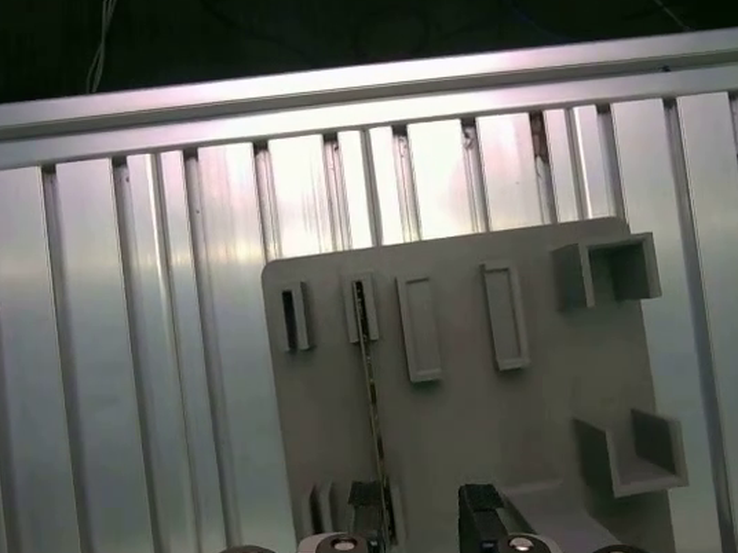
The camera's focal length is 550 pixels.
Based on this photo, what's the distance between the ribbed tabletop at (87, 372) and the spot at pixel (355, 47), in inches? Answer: 40.1 inches
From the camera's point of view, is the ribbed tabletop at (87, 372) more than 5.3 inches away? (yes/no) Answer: yes
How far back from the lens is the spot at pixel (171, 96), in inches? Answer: 12.3 inches
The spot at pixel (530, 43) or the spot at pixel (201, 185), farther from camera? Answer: the spot at pixel (530, 43)
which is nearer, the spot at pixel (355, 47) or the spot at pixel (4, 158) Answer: the spot at pixel (4, 158)
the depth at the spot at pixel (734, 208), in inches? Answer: 12.2 inches
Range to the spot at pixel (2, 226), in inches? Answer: 12.2 inches
